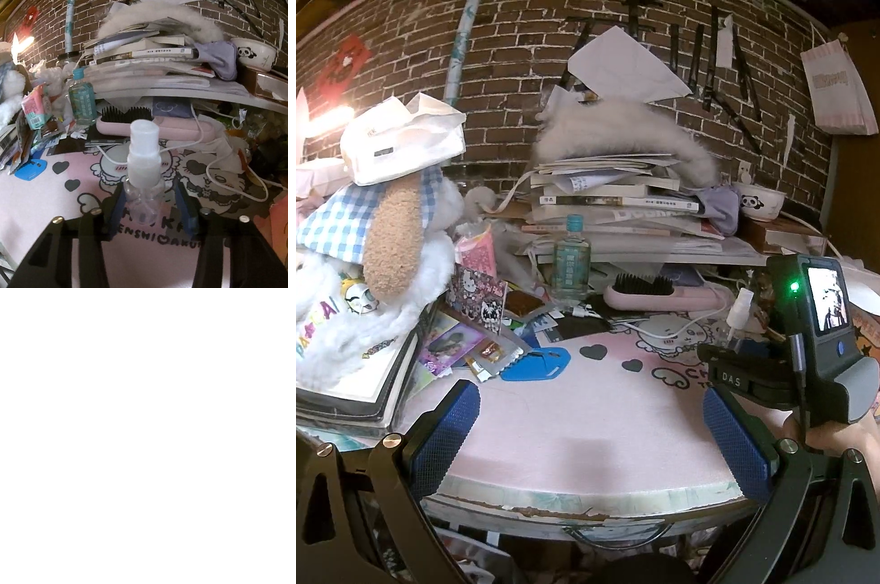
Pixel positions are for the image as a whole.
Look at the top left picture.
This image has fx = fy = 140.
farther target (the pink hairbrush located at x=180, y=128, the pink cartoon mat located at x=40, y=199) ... The pink hairbrush.
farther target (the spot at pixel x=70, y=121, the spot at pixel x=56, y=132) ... The spot at pixel x=70, y=121.
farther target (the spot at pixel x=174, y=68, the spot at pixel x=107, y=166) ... The spot at pixel x=174, y=68.
